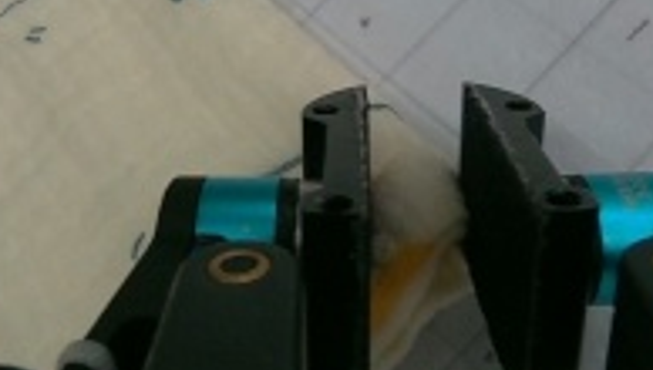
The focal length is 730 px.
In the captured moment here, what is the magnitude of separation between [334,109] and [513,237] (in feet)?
0.094

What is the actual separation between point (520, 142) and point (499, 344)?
0.078ft

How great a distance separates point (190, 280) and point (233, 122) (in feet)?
0.203

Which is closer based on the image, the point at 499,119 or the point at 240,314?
the point at 240,314

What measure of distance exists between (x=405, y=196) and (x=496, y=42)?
3.9 cm

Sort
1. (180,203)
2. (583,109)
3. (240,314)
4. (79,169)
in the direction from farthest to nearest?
(79,169)
(583,109)
(180,203)
(240,314)

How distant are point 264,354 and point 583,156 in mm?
66

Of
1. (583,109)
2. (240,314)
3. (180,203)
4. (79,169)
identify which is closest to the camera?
(240,314)

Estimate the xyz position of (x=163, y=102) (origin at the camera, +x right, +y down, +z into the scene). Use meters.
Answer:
(-0.029, -0.015, 0.131)

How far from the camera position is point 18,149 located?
138mm

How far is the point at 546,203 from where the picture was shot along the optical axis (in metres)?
0.072

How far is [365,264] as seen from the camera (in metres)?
0.074

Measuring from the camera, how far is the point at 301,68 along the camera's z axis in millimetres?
125

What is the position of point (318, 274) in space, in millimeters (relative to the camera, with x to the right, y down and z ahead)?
(-1, 9, 74)

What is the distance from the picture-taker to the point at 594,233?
2.83 inches

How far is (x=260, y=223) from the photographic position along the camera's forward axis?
0.083 metres

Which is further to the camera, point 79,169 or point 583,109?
point 79,169

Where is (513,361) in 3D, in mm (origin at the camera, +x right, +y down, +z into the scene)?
(20, 19, 80)

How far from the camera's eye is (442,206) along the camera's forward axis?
9.1 centimetres

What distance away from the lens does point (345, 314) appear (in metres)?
0.075

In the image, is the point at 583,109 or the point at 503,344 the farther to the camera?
the point at 583,109

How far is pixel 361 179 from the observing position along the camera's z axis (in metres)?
0.077

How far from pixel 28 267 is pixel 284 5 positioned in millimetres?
64
